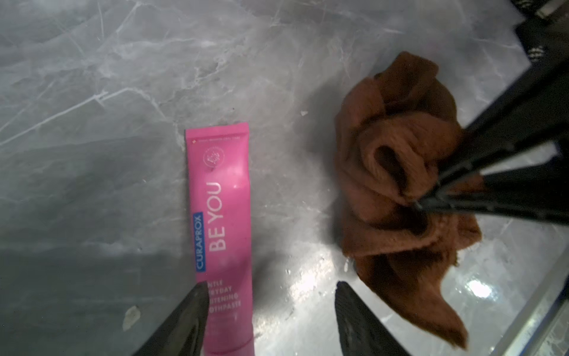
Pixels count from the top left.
Where should a robot be, right or left of the brown cloth located at (x=398, y=128), to pull it away from the side edge of the picture it's nearest?
1) right 2) left
2
Which way should the brown cloth located at (x=398, y=128) slide to reach the nearer side edge of the photo, left or right?
1) left 2) right
2
